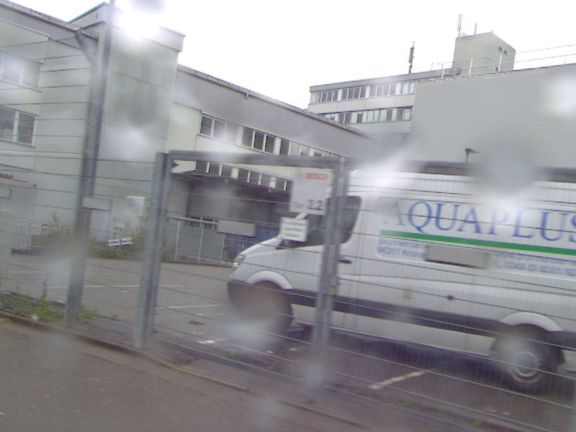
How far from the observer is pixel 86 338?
713 centimetres

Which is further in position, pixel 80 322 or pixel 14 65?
pixel 14 65

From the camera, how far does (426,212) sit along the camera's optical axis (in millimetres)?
7628

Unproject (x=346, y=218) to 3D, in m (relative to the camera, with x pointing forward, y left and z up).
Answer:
(5.31, -0.53, -0.02)

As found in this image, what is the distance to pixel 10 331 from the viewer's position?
762cm

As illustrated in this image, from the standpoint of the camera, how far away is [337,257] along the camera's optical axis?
5281 mm

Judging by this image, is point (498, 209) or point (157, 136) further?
point (157, 136)

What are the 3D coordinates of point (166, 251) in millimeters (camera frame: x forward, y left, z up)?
(6584, 1299, -373)

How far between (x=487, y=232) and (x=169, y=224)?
12.4ft

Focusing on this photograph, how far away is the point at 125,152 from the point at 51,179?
5056 millimetres

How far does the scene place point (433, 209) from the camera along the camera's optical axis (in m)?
7.60

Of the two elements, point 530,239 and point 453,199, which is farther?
point 453,199

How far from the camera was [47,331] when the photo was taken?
759cm

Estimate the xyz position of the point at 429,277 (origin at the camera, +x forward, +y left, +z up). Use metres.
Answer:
(7.45, -1.81, -0.75)

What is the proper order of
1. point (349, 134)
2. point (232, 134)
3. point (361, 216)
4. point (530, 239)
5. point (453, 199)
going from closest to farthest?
point (349, 134) → point (530, 239) → point (453, 199) → point (361, 216) → point (232, 134)

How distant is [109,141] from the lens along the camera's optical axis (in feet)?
136

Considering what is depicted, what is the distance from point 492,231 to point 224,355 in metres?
3.55

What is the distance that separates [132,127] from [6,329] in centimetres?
3628

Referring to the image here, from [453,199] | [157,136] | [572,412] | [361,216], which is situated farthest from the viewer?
[157,136]

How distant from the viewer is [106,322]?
8207 mm

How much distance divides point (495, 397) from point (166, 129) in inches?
1576

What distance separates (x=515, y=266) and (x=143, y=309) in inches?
171

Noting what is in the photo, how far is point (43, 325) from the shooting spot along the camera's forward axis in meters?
7.75
